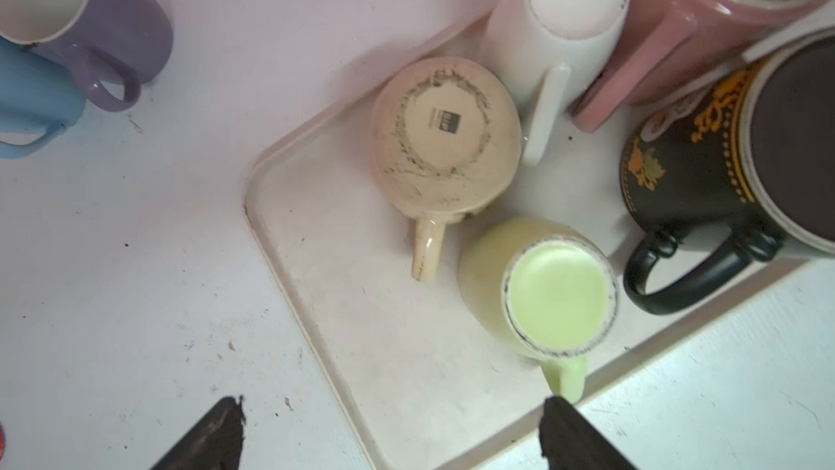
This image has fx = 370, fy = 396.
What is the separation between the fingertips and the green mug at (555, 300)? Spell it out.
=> Thirteen centimetres
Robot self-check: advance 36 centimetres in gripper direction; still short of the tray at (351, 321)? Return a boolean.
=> False
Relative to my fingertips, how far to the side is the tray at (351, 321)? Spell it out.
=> Three centimetres to the left
